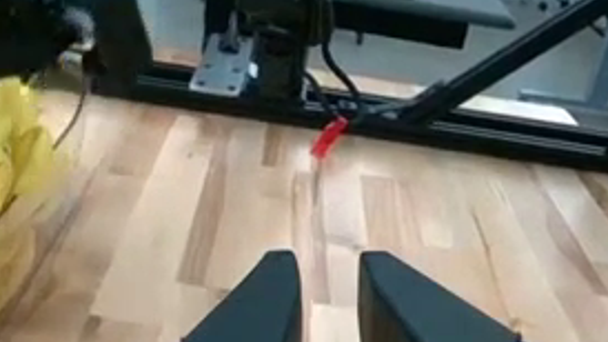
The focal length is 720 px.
Prompt: Does point column 209, row 92 appear closer to the camera than point column 482, row 23 in this picture?
Response: yes

Prompt: From the viewpoint of this shot, is point column 218, row 43 under 100 cm away?
Response: yes

Prompt: Distance of point column 482, row 23 relative to point column 247, row 176?
Response: about 54.9 cm

Prompt: Checking: how far is point column 333, row 280 from my camera right now?
Response: about 49.2 cm

Prompt: distance from point column 209, row 92 to point column 322, row 161?
Response: about 13.8 cm

